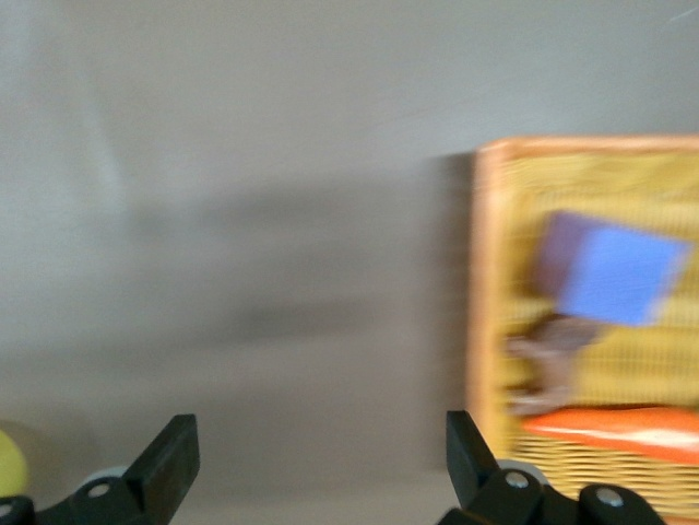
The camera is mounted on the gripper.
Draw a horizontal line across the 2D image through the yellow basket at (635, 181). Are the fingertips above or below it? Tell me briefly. The fingertips appear below the yellow basket at (635, 181) in the 2D image.
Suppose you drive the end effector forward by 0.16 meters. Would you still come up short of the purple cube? nope
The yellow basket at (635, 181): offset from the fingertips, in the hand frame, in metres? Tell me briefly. Looks like 0.214 meters right, 0.103 meters up and 0.145 meters forward.
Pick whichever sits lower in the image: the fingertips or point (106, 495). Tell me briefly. In the image, point (106, 495) appears lower than the fingertips.
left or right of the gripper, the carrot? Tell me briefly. My answer: right.
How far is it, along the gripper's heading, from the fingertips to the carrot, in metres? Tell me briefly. Approx. 0.161 meters.
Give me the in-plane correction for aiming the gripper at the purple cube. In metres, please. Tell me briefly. Correction is 0.178 meters right and 0.042 meters up.
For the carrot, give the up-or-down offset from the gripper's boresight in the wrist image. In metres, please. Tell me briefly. Jog 0.095 meters down.
